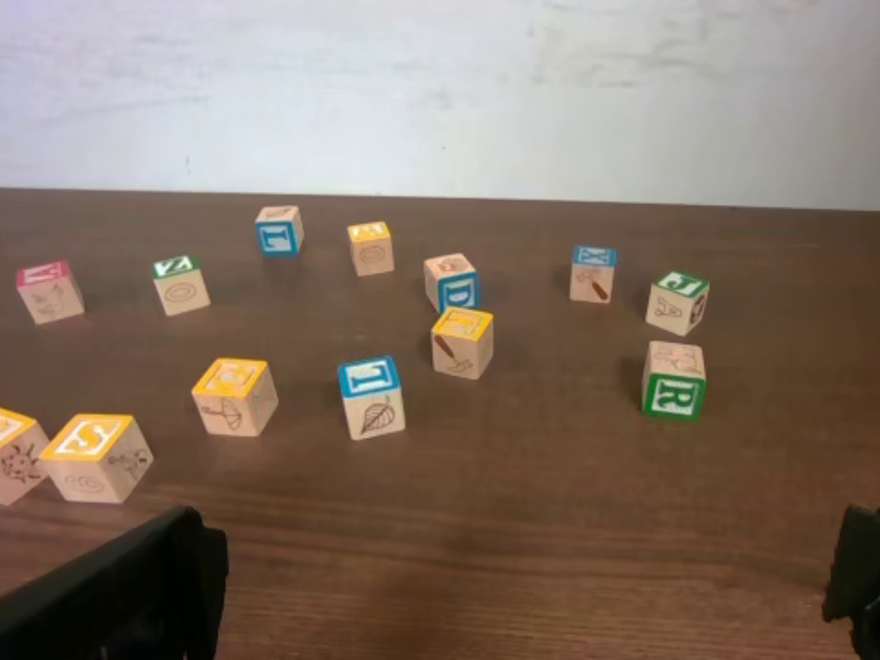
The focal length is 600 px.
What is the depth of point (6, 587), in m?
0.251
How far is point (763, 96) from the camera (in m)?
0.537
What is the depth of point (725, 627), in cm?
23.7
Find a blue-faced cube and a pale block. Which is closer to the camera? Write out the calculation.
Blue-faced cube: pixel (367, 376), depth ≈ 32.0 cm
Pale block: pixel (98, 459), depth ≈ 27.0 cm
Comparison: 27.0 < 32.0
Closer to the camera: pale block
